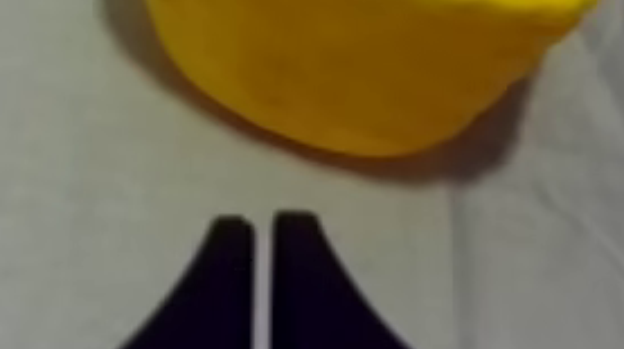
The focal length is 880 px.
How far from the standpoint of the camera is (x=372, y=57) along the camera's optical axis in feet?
0.908

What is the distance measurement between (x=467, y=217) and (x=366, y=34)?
0.101m

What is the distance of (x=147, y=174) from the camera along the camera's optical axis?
0.313 meters

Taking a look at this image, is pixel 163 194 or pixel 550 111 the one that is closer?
pixel 163 194

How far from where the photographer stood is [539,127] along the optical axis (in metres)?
0.375

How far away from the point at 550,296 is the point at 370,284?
72 millimetres

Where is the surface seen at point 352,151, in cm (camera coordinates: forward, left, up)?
(33.3, -1.5, 0.9)

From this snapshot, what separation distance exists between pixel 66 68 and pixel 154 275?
96 mm

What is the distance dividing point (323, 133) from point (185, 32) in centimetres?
6.3

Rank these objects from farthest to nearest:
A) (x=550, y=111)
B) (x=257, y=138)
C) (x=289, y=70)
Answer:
1. (x=550, y=111)
2. (x=257, y=138)
3. (x=289, y=70)

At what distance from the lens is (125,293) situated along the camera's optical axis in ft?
0.931

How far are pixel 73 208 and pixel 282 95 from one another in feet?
0.275

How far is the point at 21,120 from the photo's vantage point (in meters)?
0.313

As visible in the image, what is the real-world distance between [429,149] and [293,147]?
5.6cm

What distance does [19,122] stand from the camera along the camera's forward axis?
31.2cm

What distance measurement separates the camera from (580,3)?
262mm

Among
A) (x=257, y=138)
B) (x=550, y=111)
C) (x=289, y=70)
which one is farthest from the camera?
(x=550, y=111)

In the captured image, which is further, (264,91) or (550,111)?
(550,111)

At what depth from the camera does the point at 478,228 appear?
0.335 meters

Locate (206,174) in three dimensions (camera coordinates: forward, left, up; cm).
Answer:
(32.0, 3.9, 0.0)

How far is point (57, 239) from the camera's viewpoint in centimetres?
28.9

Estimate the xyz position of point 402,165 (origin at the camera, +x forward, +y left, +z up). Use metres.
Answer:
(0.345, -0.035, 0.003)

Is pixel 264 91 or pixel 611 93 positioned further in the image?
pixel 611 93
